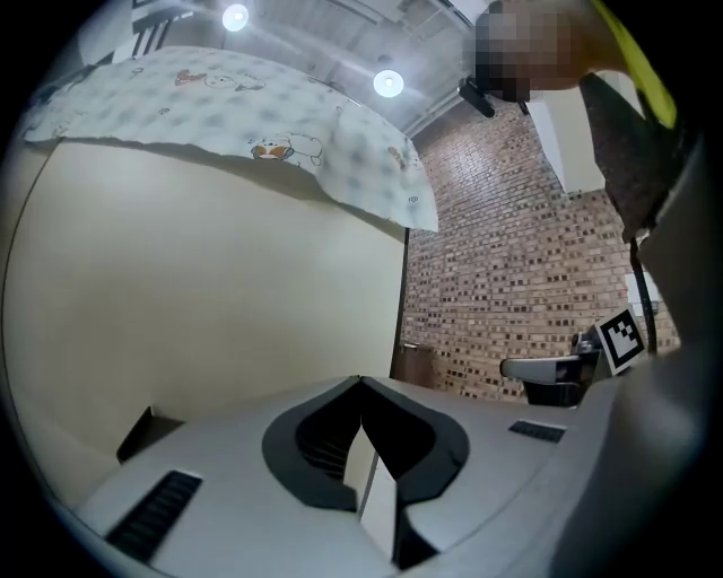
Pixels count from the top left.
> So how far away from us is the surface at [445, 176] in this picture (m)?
about 2.192 metres
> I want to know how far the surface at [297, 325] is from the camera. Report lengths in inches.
about 9.1 inches
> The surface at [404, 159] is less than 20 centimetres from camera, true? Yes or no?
no
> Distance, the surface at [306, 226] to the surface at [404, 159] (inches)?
about 14.2 inches
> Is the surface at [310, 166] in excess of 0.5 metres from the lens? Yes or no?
no
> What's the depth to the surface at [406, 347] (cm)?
about 157.8 centimetres
